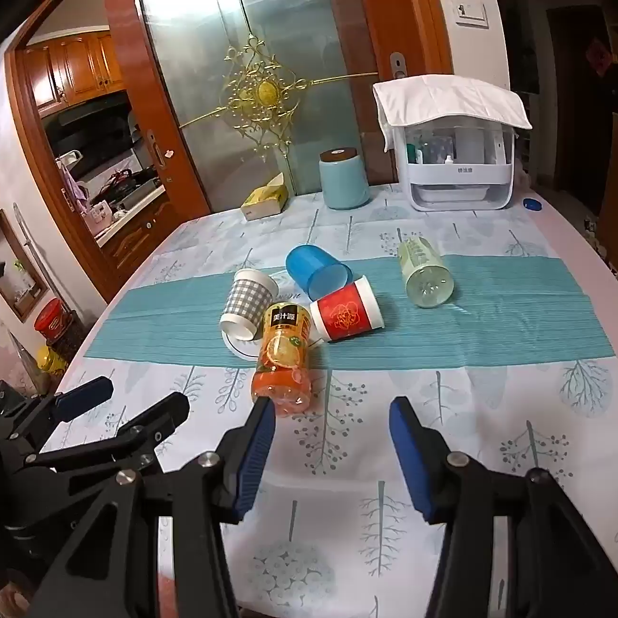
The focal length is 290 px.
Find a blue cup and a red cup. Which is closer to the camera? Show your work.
Blue cup: pixel (319, 273), depth ≈ 39.2 cm
Red cup: pixel (348, 312), depth ≈ 33.7 cm
Compare the depths: 33.7 < 39.2
Closer to the camera: red cup
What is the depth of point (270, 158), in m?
0.737
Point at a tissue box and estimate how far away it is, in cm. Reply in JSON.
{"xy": [265, 200], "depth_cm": 67.8}
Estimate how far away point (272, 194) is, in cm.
69.0
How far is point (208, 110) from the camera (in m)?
0.613
